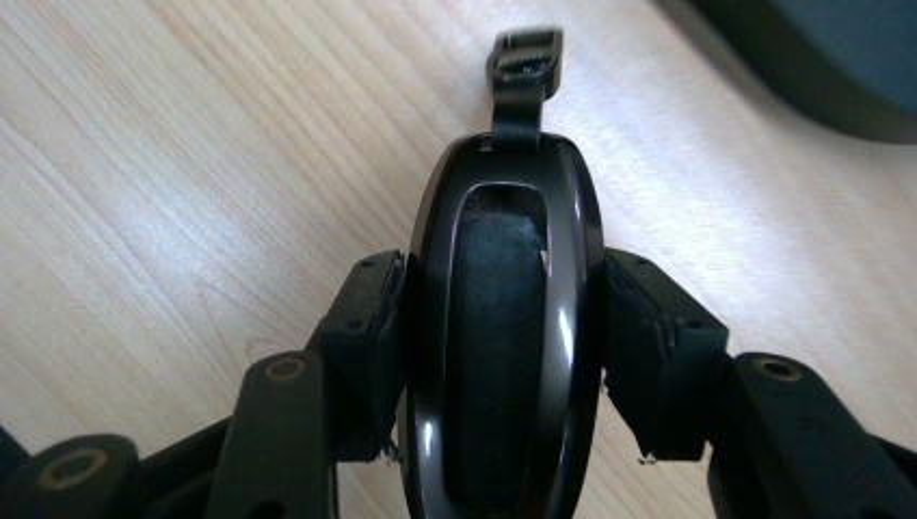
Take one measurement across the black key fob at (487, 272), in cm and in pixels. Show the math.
Real span ≈ 3.8 cm
Edge pixels: (408, 271), (601, 275)
Apparent span = sqrt((601 - 408)^2 + (275 - 271)^2) = 193 px
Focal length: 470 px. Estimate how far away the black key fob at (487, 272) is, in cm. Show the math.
Distance from the camera = focal length * real span / apparent span = 470 * 3.8 / 193 = 9.3 cm
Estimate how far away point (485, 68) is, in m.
0.16
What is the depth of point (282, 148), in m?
0.17
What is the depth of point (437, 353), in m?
0.09
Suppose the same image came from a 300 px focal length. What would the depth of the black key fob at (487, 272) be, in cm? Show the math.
Distance from the camera = focal length * real span / apparent span = 300 * 3.8 / 193 = 5.9 cm
